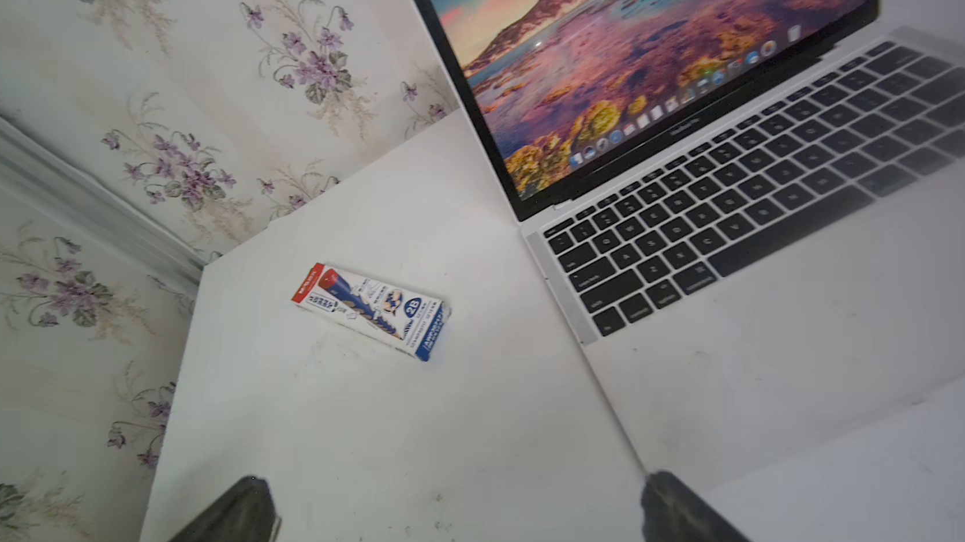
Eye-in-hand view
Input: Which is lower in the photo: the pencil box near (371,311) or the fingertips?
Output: The fingertips.
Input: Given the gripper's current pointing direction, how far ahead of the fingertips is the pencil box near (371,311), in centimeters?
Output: 23.7 centimeters.
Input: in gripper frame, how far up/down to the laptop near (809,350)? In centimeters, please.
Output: 4.1 centimeters down.
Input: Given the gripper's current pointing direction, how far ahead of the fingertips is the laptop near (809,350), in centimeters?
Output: 10.6 centimeters.
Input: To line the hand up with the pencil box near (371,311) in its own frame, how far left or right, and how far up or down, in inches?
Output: 3.0 inches to the left; 4.0 inches down.
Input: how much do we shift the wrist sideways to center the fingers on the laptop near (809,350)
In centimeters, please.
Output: 18.9 centimeters to the right.
